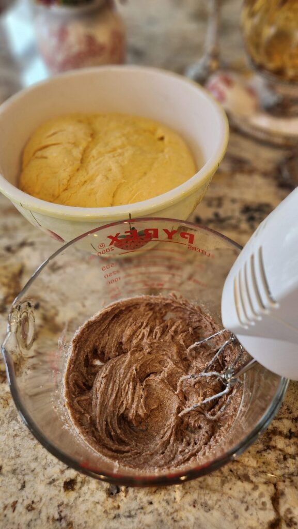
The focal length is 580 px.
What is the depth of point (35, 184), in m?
0.522
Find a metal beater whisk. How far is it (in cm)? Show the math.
Location: (224, 375)
Edge pixels: (205, 415), (235, 336)
Span in the image = √((235 - 205)² + (415 - 336)²) = 85 px
Actual span ≈ 6.5 cm
Distance = focal length · actual span / span in the image = 580 · 6.5 / 85 = 44.4 cm
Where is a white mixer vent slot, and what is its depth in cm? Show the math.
Location: (265, 282)
Edge pixels: (260, 246), (270, 307)
Span in the image = √((270 - 260)² + (307 - 246)²) = 62 px
Actual span ≈ 3.8 cm
Distance = focal length · actual span / span in the image = 580 · 3.8 / 62 = 35.5 cm
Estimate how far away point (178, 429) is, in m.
0.440
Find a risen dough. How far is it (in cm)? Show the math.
Location: (104, 160)
Edge pixels: (22, 164), (191, 157)
Span in the image = √((191 - 22)² + (164 - 157)²) = 169 px
Actual span ≈ 15.5 cm
Distance = focal length · actual span / span in the image = 580 · 15.5 / 169 = 53.2 cm
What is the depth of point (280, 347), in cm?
38.4
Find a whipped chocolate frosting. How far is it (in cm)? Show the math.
Location: (147, 384)
Edge pixels: (126, 300), (168, 468)
Span in the image = √((168 - 126)² + (468 - 300)²) = 173 px
Actual span ≈ 13.9 cm
Distance = focal length · actual span / span in the image = 580 · 13.9 / 173 = 46.6 cm
